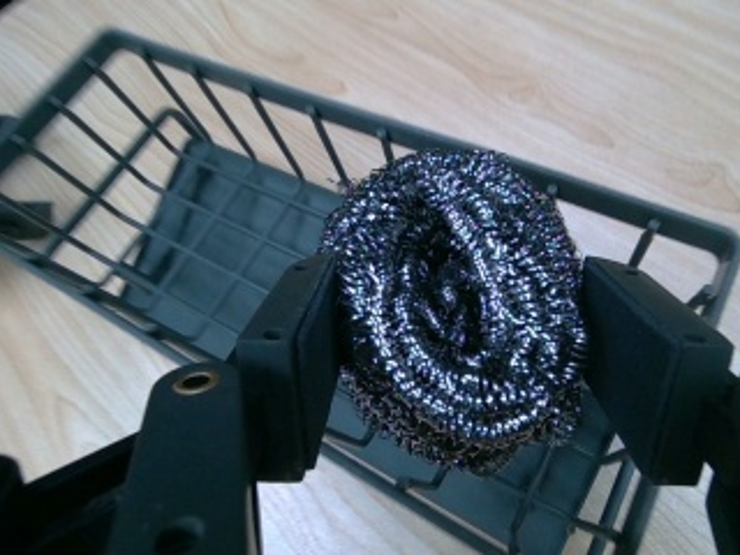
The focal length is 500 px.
### Moving the basket at (188, 158) which way, right or left, would make it less off-centre in the picture?
right

### Mirror this picture across its vertical midline: is the basket at (188, 158) now left or right of centre?
right

